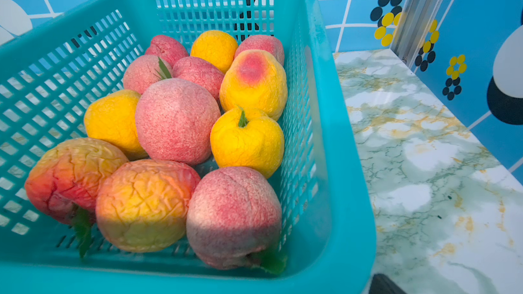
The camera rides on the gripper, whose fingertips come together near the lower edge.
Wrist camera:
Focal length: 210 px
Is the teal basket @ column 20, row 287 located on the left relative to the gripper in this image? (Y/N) Y
